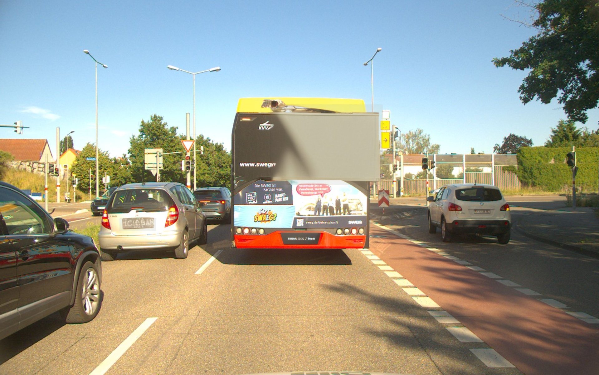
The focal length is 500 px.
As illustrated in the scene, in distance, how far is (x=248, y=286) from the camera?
7674 millimetres

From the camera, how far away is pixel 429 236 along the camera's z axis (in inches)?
603

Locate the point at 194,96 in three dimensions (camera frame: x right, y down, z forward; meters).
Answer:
(-7.16, -5.46, 32.87)

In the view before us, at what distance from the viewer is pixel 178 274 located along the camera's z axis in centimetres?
875

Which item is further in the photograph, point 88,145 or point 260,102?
point 88,145

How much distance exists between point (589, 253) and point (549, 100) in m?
4.47

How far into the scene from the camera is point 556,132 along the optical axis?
7608cm

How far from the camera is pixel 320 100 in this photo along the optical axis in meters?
9.15

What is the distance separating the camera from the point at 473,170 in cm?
6580

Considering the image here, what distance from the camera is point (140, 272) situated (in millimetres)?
9354

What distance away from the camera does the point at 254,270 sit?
9.14m

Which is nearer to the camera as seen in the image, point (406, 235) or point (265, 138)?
point (265, 138)

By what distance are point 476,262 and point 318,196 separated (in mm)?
3706

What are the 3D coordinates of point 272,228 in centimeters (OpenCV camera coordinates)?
(-57, 75, 906)

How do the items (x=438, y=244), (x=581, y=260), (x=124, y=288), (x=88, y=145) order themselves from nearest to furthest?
(x=124, y=288) < (x=581, y=260) < (x=438, y=244) < (x=88, y=145)

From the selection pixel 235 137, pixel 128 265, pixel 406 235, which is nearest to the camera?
pixel 235 137

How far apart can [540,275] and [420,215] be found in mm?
16176

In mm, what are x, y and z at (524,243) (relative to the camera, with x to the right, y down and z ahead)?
(5940, 1526, 13604)

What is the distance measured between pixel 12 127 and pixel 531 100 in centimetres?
3325

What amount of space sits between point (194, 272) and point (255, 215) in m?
1.45

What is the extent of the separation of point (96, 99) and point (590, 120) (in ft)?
129

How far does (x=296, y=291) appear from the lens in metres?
8.91

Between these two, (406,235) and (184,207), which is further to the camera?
(406,235)
